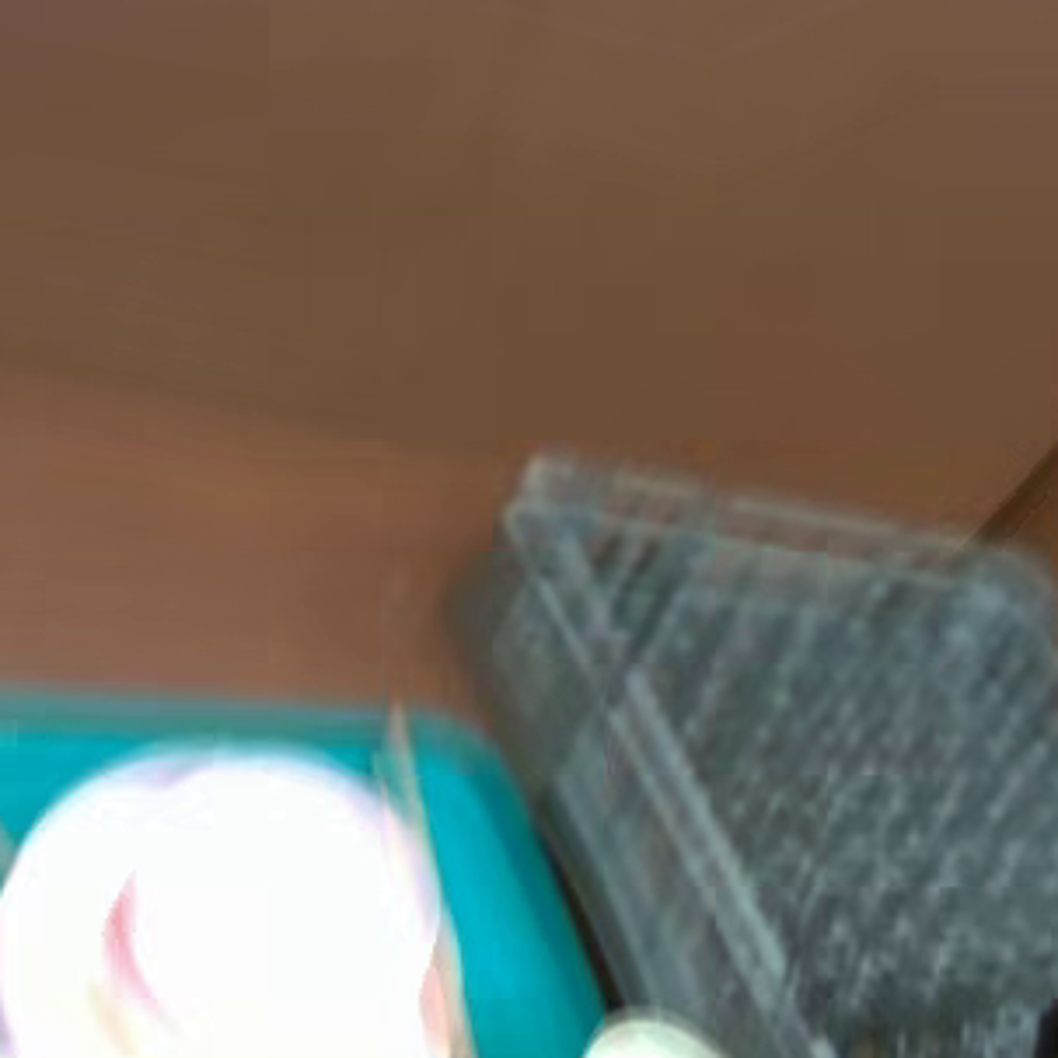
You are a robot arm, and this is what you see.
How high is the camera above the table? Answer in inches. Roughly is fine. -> 16
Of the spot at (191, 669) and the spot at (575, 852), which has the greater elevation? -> spot at (575, 852)
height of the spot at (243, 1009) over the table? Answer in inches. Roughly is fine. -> 1
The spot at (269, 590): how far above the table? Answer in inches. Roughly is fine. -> 0
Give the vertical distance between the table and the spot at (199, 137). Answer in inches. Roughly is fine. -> 7
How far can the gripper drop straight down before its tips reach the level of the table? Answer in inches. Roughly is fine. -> 13
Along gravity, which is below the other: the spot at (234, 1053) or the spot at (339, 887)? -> spot at (234, 1053)
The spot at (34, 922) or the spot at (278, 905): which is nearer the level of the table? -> spot at (34, 922)
